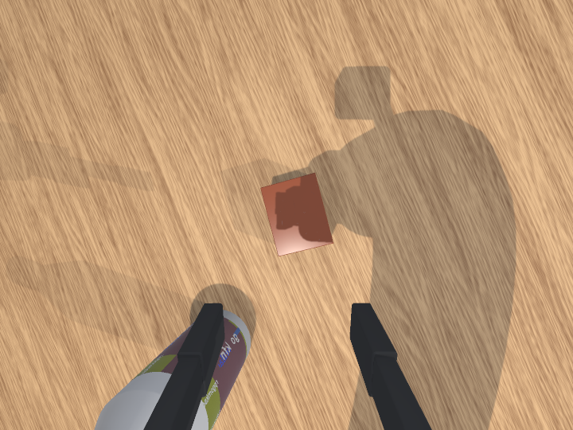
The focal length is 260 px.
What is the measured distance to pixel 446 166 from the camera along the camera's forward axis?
0.244 m

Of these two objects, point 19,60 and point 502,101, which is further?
point 19,60

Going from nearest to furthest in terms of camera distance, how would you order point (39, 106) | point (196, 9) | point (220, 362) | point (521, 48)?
point (220, 362), point (521, 48), point (196, 9), point (39, 106)

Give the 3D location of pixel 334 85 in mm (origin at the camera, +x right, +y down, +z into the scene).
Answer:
(47, -125, 254)

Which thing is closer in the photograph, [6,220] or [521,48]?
[521,48]

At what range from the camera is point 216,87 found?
26.9 cm

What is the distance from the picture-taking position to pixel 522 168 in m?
0.236

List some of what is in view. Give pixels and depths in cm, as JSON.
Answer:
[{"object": "block", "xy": [297, 215], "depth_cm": 21.9}, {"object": "bottle", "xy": [157, 374], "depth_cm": 17.2}]

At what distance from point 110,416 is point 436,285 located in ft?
0.874

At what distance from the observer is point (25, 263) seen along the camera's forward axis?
307 mm

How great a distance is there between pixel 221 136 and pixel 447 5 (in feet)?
0.791

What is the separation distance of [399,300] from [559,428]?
18.0 centimetres

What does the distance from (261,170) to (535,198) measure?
252 millimetres

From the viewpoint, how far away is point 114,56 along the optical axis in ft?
0.925

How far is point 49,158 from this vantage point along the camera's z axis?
297mm

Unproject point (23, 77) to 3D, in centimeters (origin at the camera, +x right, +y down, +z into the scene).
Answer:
(-29.8, -15.5, 29.7)

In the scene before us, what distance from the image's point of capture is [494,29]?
0.768 ft

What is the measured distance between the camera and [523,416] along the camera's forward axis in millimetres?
244
